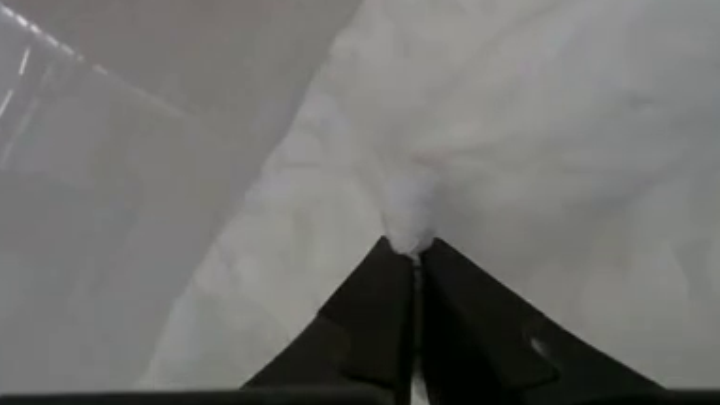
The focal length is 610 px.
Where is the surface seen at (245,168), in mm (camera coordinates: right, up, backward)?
(-37, 11, -200)

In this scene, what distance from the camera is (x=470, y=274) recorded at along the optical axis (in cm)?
9.0

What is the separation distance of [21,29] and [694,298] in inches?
10.24

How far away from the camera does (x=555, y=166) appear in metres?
0.16

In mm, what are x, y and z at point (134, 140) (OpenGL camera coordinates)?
(-81, 22, -217)

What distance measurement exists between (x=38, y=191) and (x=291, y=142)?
10.5cm

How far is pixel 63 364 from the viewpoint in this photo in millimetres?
212

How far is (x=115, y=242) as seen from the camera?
21.2cm

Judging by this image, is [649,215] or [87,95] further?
[87,95]

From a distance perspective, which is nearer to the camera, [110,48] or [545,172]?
[545,172]

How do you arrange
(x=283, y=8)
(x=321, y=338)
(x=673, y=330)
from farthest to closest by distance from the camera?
(x=283, y=8)
(x=673, y=330)
(x=321, y=338)

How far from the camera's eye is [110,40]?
0.23 metres

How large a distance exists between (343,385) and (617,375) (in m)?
0.03

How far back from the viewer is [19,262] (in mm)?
225

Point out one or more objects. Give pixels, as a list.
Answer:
- white cloth [406, 211]

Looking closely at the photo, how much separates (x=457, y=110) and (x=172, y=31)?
0.11 m

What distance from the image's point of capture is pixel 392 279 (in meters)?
0.09

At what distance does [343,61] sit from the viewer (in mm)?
191
